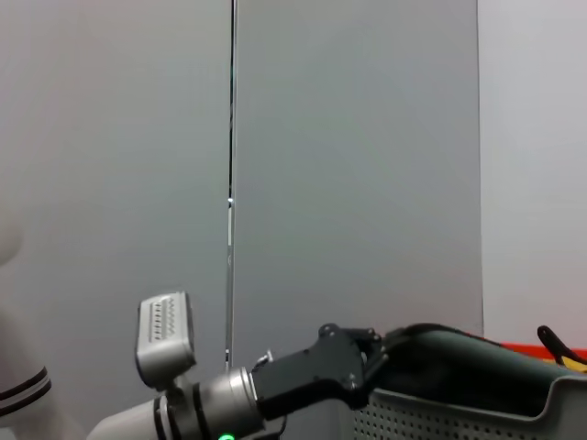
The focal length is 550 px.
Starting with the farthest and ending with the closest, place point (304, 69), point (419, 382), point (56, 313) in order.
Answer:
point (304, 69) → point (56, 313) → point (419, 382)

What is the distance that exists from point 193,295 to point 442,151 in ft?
1.40

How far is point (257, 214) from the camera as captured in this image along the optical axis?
0.75m

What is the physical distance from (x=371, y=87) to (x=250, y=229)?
276 mm

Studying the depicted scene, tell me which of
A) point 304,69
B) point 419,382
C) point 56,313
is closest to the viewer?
point 419,382

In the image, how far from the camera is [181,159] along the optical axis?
73.5 cm

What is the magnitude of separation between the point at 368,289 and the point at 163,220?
299 mm

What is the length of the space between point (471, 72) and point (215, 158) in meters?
0.43

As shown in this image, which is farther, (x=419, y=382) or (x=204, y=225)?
(x=204, y=225)

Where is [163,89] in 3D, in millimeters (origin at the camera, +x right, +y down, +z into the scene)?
(-179, -174, 733)

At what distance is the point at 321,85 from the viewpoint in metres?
0.79

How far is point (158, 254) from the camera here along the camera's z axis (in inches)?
28.32

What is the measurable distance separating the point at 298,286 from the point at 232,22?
0.37m

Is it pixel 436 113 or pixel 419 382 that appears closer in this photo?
pixel 419 382

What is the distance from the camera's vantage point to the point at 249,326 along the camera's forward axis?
0.74 meters

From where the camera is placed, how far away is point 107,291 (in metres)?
0.70

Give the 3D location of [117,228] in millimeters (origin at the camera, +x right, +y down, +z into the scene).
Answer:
(-230, 9, 706)

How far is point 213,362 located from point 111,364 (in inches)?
4.96

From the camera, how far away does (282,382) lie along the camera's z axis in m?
0.44

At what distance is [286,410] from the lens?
17.17 inches

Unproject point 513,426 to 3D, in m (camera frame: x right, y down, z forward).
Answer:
(0.172, 0.165, 0.452)

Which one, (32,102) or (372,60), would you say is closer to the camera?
(32,102)

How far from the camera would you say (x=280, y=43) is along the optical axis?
2.540 ft
